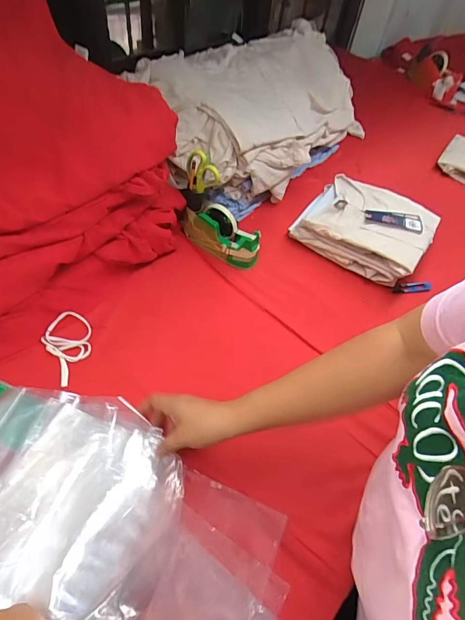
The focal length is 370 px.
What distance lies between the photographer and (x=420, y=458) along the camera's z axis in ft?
0.926

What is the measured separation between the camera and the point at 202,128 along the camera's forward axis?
2.477 feet

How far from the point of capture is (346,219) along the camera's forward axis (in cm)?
84.6

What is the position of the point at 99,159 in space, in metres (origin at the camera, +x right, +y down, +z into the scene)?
(-0.217, -0.243, 0.591)

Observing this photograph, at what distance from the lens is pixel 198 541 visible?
46.8 cm

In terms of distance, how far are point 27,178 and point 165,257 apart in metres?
0.290

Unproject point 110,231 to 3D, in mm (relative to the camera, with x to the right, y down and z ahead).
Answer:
(-224, -143, 661)

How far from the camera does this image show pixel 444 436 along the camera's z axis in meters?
0.265

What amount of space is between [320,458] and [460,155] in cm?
111.6

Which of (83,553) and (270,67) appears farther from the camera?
(270,67)

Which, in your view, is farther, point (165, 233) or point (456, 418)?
point (165, 233)

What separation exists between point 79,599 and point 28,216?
50.6cm

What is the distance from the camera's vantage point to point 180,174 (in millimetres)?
787

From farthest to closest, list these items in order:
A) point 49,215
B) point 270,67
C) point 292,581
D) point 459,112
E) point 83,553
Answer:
point 459,112, point 270,67, point 49,215, point 292,581, point 83,553

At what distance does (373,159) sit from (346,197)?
1.598 feet

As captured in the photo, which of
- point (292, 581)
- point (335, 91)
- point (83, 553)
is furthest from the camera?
point (335, 91)

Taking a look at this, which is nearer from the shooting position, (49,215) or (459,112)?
(49,215)

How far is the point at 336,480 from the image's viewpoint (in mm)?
563

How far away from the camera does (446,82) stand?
1521 millimetres

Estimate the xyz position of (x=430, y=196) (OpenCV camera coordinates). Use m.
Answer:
(0.599, -0.345, 1.163)

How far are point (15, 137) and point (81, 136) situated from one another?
0.311ft

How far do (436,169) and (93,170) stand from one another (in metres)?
1.047

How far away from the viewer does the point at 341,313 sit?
78.0 cm
